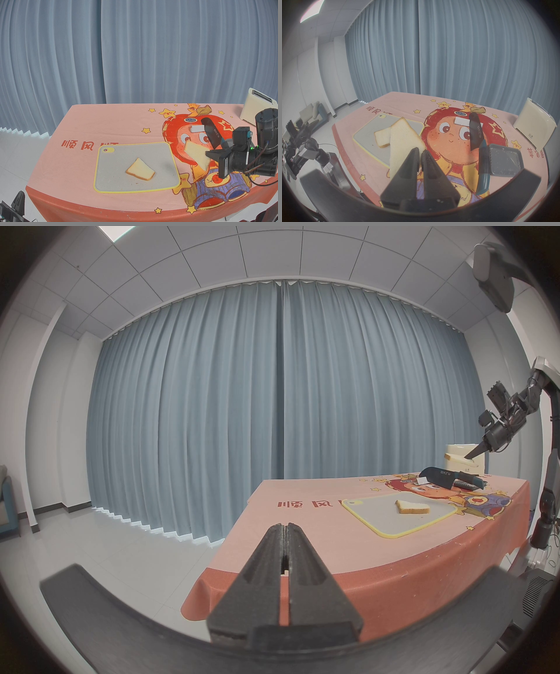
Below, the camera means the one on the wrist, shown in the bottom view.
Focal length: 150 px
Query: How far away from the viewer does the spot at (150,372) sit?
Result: 48.0 inches
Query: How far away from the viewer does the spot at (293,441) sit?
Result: 46.5 inches
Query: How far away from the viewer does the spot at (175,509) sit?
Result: 49.2 inches
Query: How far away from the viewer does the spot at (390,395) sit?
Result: 45.3 inches
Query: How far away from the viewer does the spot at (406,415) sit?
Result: 45.9 inches
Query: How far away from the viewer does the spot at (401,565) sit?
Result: 5.2 inches
